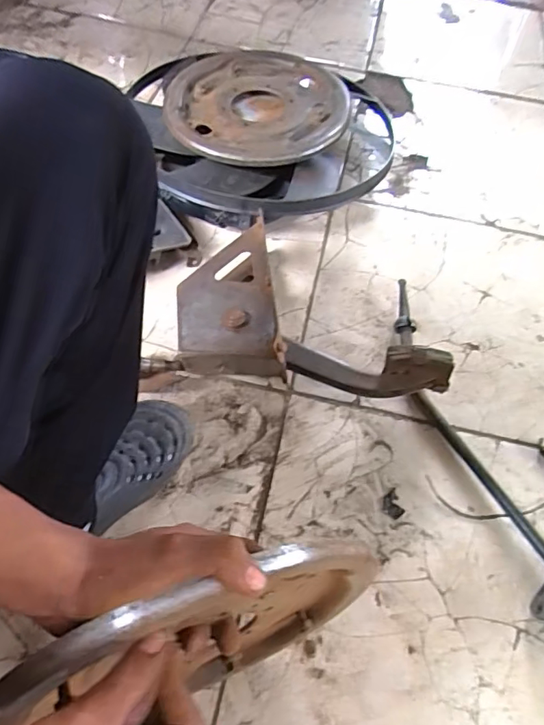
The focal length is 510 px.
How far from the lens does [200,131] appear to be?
78.2cm

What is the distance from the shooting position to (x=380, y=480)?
25.37 inches

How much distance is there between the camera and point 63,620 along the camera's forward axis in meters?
0.31

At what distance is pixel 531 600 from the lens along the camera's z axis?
57.0cm

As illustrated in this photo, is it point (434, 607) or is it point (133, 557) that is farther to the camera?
point (434, 607)

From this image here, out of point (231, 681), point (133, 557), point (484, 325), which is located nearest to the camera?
point (133, 557)

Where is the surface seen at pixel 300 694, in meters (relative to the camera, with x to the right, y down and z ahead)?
(0.029, 0.339, 0.539)

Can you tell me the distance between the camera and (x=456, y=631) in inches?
22.26

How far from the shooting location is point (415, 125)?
92.6cm

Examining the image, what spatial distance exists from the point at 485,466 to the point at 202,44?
38.46 inches

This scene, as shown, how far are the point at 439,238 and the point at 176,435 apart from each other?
0.53m

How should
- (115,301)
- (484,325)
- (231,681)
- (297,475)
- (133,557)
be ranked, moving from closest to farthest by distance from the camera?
(133,557)
(115,301)
(231,681)
(297,475)
(484,325)

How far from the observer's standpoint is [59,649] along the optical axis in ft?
0.99

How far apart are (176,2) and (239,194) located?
0.70 metres

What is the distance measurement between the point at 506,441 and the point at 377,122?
0.67m

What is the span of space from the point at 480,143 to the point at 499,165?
6.1 cm

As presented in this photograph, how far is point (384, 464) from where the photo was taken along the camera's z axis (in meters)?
0.65

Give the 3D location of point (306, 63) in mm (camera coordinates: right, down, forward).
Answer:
(56, -489, 821)

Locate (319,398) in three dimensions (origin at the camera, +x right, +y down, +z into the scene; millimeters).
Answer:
(66, 48, 699)

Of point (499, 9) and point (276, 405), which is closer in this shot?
point (276, 405)

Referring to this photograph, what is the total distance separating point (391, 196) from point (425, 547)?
1.874 ft

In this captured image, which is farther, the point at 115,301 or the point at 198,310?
the point at 198,310

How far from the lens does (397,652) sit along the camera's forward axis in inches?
21.89
